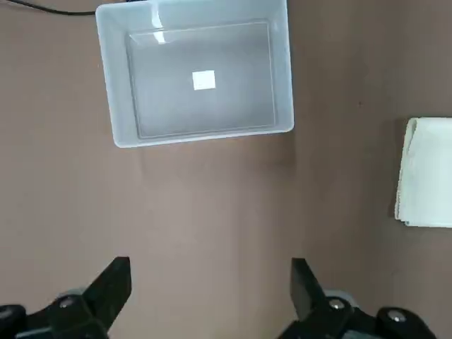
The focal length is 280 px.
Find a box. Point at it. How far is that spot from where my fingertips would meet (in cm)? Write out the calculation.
Where the fingertips would meet: at (212, 262), depth: about 15.6 cm
Box: at (197, 138), depth: about 49.7 cm
Ahead = object depth - fingertip depth = 49.7 - 15.6 = 34.1 cm
Right of the fingertips: about -4.6 cm
Down from the fingertips: about -11.5 cm
Straight-line distance = sqrt(ahead^2 + right^2 + down^2) = sqrt(34.1^2 + (-4.6)^2 + (-11.5)^2) = 36.3 cm
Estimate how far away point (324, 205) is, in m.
0.607
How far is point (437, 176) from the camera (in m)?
0.587
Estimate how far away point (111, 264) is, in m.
0.130
